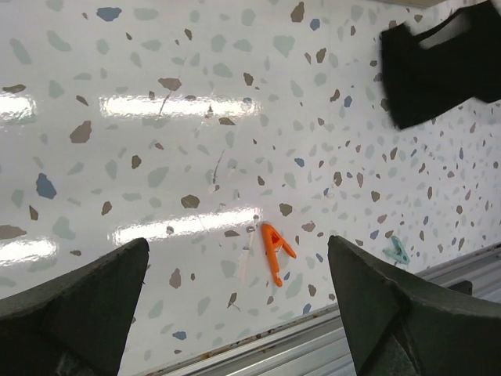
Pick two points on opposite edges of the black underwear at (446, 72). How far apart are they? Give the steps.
Actual size ≈ 10.8 cm
Edge pixels: (434, 26), (456, 106)
Size in the image = √((456 - 434)² + (106 - 26)²) = 83 px
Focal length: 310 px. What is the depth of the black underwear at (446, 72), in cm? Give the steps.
Depth = focal length × actual size / size in the image = 310 × 10.8 / 83 = 40.3 cm
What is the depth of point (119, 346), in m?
0.113
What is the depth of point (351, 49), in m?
0.382
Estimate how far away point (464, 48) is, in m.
0.364
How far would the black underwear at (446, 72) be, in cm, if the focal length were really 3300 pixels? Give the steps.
Depth = focal length × actual size / size in the image = 3300 × 10.8 / 83 = 429.4 cm
